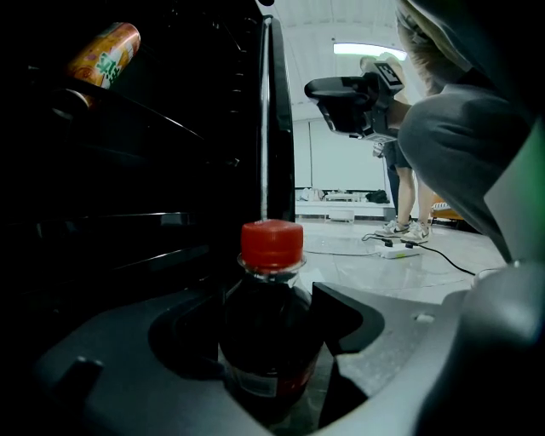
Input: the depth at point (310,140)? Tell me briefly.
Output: 2.97 m from the camera.
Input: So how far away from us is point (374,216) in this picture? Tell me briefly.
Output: Estimated at 1.97 m.
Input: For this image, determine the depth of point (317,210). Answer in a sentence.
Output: Point (317,210) sits about 2.46 m away.
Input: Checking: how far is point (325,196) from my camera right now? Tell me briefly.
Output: Depth: 2.49 m.
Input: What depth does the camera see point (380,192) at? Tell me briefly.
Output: 1.95 m, roughly.
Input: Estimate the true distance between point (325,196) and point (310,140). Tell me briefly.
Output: About 1.63 m, straight-line.
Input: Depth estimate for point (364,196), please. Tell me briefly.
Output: Around 2.19 m.
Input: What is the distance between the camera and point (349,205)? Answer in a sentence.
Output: Point (349,205) sits about 2.16 m away.
